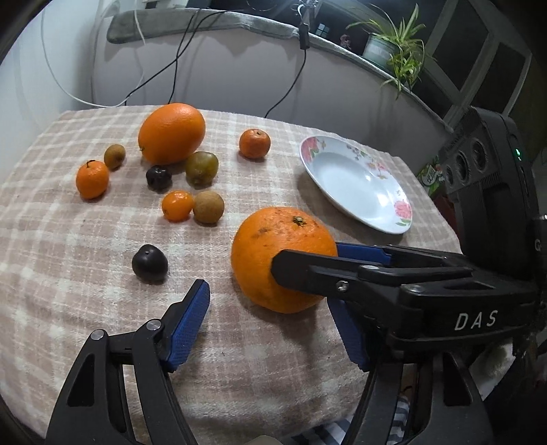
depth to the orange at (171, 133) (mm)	166
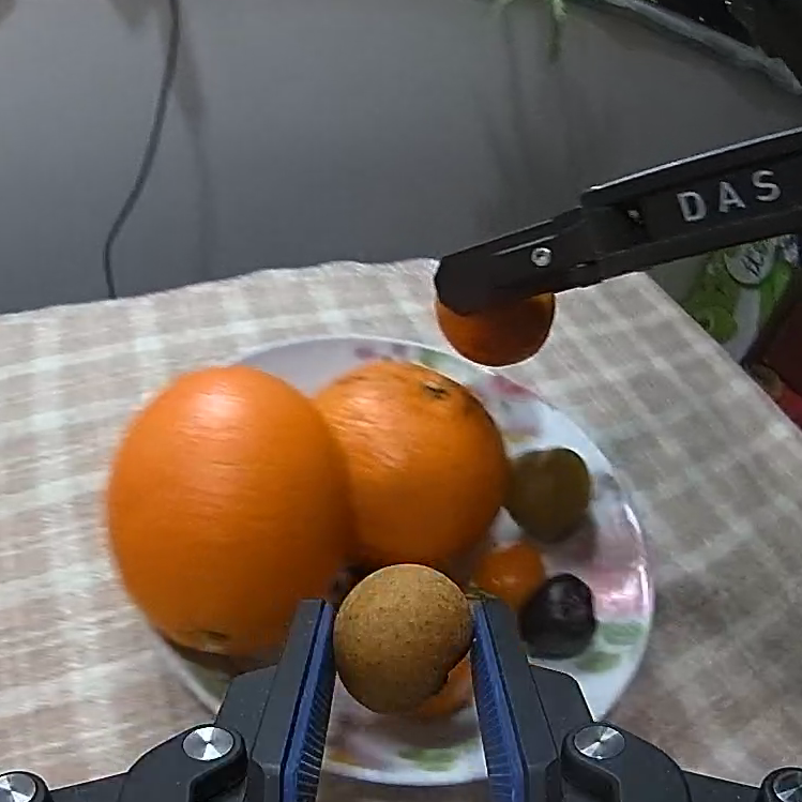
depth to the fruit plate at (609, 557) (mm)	224
